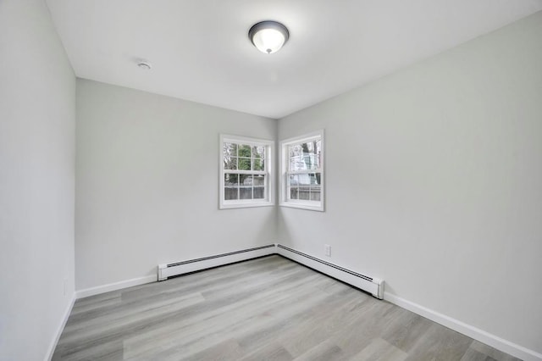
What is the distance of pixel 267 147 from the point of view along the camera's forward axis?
13.7 ft

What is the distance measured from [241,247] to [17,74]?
317cm

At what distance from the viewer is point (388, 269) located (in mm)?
2516

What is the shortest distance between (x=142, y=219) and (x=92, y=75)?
175 cm

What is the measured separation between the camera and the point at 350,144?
2.95 m

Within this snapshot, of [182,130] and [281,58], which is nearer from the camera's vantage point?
[281,58]

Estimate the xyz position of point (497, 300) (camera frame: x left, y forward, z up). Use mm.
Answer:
(-1790, 1801, -947)

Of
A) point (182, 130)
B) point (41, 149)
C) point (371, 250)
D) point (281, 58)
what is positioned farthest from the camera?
point (182, 130)

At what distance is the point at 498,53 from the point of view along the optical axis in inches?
70.9

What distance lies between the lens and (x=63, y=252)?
6.79 ft

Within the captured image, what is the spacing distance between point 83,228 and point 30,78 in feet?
6.00

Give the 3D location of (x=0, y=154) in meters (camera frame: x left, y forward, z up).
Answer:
(1.19, 1.01, 0.11)

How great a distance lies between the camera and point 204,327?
6.73 feet

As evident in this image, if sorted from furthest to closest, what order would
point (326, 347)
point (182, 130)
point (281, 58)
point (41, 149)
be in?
point (182, 130), point (281, 58), point (326, 347), point (41, 149)

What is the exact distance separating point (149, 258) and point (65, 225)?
3.55 feet

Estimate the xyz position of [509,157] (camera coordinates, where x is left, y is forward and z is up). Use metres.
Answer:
(-1.83, 1.75, 0.18)

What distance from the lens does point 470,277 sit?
76.2 inches

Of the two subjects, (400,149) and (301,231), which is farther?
(301,231)

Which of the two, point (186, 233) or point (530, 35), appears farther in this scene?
point (186, 233)

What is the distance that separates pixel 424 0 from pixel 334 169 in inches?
76.6

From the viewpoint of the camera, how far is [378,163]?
2643 mm

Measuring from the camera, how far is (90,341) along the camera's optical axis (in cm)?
185

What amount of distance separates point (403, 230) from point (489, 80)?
1483 millimetres
